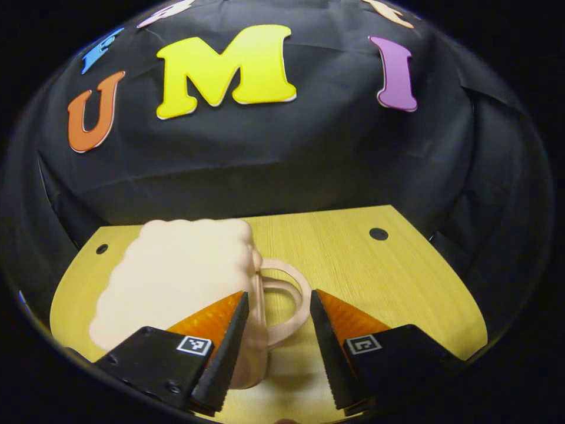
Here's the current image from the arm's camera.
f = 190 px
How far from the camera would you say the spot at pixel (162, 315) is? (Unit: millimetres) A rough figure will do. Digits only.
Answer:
105
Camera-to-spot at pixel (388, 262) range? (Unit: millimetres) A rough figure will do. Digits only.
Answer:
358
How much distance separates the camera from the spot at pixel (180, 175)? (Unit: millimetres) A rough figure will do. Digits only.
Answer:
438
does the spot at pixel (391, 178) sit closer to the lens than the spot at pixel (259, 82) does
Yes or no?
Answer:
No
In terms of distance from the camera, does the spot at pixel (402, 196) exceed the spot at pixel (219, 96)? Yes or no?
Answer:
Yes
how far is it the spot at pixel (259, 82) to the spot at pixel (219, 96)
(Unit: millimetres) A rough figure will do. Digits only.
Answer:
100
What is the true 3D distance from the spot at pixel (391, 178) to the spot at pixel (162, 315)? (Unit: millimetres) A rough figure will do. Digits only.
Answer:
628
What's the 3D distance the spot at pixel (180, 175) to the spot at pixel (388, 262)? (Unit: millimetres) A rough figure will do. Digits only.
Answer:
561
